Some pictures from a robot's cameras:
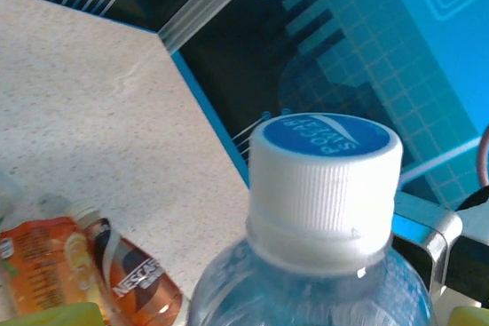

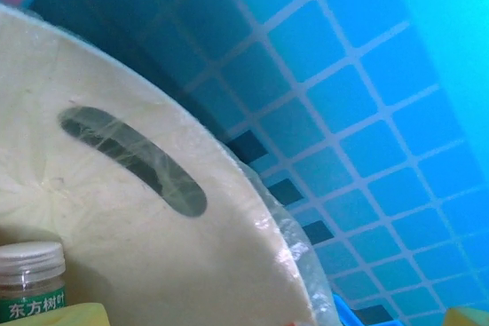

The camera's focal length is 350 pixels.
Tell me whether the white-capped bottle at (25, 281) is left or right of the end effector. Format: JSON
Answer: {"value": "left"}
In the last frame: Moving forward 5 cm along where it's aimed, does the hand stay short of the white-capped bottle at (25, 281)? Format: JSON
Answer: {"value": true}
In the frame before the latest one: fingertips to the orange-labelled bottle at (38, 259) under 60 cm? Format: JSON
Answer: {"value": true}
